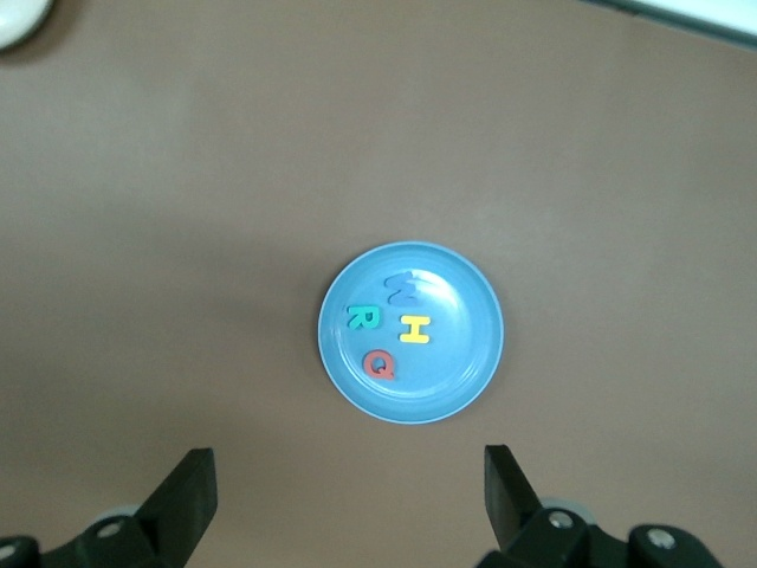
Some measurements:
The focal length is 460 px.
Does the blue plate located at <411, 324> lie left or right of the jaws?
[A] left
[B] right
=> B
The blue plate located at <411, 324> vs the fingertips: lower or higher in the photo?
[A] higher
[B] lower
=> A
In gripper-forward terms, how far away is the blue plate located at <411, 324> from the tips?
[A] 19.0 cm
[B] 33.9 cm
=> B
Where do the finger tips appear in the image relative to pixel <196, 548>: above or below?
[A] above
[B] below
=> A
